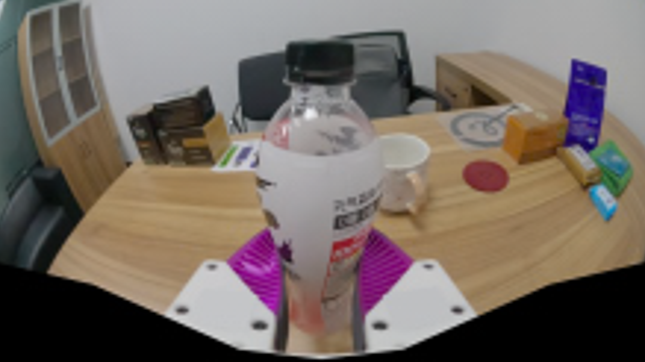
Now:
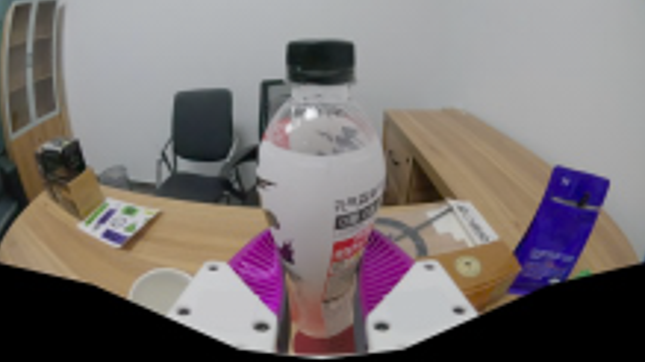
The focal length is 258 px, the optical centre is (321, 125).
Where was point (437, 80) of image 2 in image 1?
[471, 29]
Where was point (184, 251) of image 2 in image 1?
hidden
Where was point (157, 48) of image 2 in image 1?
[209, 25]
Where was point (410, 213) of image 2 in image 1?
[490, 110]
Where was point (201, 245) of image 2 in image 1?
hidden
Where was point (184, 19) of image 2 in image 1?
out of view
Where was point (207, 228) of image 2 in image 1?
hidden
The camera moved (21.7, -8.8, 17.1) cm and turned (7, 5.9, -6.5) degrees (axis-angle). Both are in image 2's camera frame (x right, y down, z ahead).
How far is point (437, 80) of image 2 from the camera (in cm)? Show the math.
Same point in image 1: (471, 29)
Lens distortion: too large to triangulate
Estimated depth ≈ 149.7 cm
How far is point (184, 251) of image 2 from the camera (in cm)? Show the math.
Same point in image 1: hidden, so can't triangulate
Estimated depth ≈ 34.5 cm
